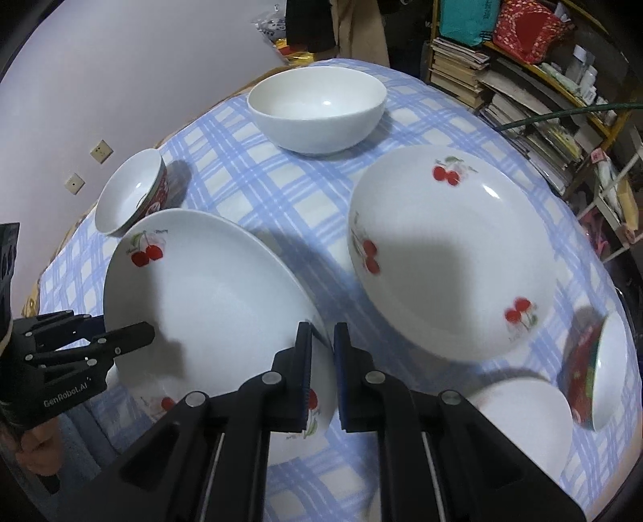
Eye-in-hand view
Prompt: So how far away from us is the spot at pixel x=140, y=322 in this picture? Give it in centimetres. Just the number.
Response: 14.8

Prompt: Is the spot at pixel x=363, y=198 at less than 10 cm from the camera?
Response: no

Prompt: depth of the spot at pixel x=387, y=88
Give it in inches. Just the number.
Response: 10.6

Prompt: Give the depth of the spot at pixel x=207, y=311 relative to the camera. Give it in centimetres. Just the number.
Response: 15.3

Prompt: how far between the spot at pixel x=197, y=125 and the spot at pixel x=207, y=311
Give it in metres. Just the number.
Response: 0.311

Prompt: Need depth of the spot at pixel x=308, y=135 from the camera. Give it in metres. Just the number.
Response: 0.182

